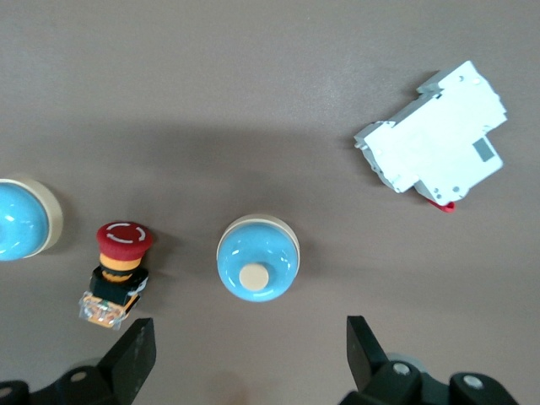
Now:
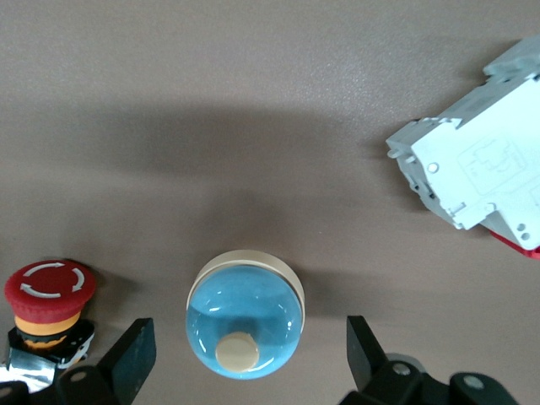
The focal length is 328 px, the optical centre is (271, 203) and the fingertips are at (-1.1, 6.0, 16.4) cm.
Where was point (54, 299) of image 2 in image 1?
[128, 244]
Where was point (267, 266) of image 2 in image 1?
[273, 223]
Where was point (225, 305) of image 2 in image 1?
[245, 247]
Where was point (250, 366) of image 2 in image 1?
[262, 286]
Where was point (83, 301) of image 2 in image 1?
[147, 248]
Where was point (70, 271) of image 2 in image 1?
[136, 229]
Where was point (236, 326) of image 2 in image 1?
[253, 260]
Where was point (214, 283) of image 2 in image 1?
[237, 233]
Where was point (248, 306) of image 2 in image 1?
[261, 248]
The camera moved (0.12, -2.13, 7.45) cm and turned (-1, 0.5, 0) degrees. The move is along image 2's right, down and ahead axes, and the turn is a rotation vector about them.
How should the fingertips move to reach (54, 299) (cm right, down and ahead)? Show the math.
In image 1: (128, 244)
Lens distortion: small
Corrected for the turn = (128, 244) rotated by (1, -0.5, 0) degrees = (125, 238)
Parallax in x = 125 - 54 = 71 px
Pixels from centre = 125 - 271 = -146 px
Depth = (focal length · move right - pixels from centre · move ahead) / parallax = (328 · 0.12 - (-146) · 7.45) / 71 = (39.36 - (-1087.7)) / 71 = 1127.06 / 71 = 15.9 cm
Right of the camera ≈ -10.7 cm
Down from the camera ≈ 4.7 cm
Offset = (right, down, depth) - fingertips = (-10.7, 4.7, 15.9) - (-1.1, 6.0, 16.4) = (-9.6, -1.3, -0.5) cm
Is that point where the fingertips would close? no
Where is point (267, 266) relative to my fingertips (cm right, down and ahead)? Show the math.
In image 1: (273, 223)
Lens distortion: small
Corrected for the turn = (273, 223) rotated by (1, -0.5, 0) degrees = (270, 217)
Parallax in y = 217 - 266 = -49 px
Pixels from centre = 217 - 203 = 14 px
Depth = (focal length · move down - pixels from centre · move ahead) / parallax = (328 · (-2.13) - 14 · 7.45) / (-49) = (-698.64 - 104.3) / (-49) = -802.94 / (-49) = 16.4 cm
Right of the camera = (x - centre x) · depth / focal length = (267 - 271) · 16.4 / 328 = -0.2 cm
Down from the camera = (y - centre y) · depth / focal length = (266 - 203) · 16.4 / 328 = 3.1 cm
Offset = (right, down, depth) - fingertips = (-0.2, 3.1, 16.4) - (-1.1, 6.0, 16.4) = (0.9, -2.9, 0.0) cm
Is that point where the fingertips would close? no
